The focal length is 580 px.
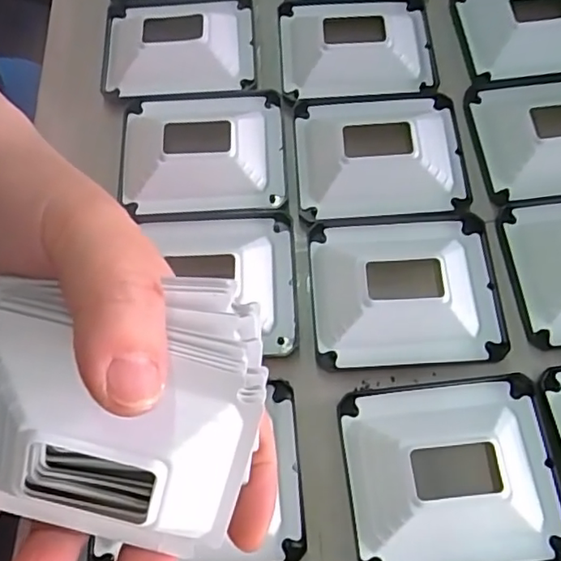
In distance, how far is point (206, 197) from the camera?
268 mm

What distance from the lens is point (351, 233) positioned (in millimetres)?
262

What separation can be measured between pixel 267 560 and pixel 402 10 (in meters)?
0.281

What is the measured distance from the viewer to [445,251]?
0.249 m

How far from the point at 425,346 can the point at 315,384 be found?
0.160 ft

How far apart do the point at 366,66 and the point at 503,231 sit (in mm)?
108

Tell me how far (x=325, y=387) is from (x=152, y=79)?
0.576ft

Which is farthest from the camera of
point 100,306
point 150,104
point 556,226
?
point 150,104

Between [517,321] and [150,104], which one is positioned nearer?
[517,321]

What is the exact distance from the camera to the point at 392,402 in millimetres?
233

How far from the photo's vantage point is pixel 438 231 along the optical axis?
0.855 feet

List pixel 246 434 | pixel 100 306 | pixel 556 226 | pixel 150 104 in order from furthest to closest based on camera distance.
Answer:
pixel 150 104
pixel 556 226
pixel 246 434
pixel 100 306

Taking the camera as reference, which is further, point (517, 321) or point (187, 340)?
point (517, 321)

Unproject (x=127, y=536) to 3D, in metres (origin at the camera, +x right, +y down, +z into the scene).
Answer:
(-0.043, 0.073, 0.166)

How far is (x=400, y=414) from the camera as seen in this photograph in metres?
0.232

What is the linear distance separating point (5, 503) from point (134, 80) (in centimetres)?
20.6

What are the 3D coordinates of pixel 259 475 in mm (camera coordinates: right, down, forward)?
(-6, 59, 177)

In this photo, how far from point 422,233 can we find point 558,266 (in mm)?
59

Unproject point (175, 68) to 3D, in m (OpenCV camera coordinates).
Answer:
(-0.053, -0.107, 0.288)

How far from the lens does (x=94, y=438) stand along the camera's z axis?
0.458ft

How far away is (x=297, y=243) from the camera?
0.870 feet

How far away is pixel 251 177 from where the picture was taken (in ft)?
0.880

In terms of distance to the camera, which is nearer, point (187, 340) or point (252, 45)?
point (187, 340)
